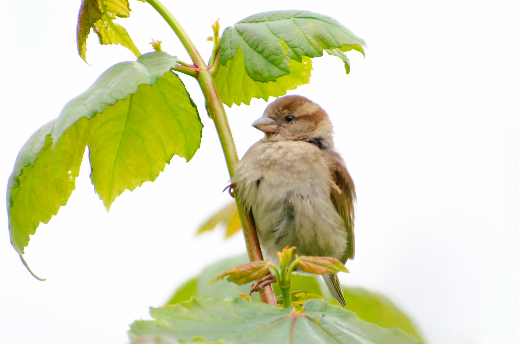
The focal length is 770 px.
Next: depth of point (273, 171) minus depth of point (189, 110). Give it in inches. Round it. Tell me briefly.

About 5 in further away.

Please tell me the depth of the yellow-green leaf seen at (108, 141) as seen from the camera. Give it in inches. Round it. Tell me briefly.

16 in from the camera.

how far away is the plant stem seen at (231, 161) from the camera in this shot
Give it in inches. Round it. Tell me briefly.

Somewhere near 16 in.

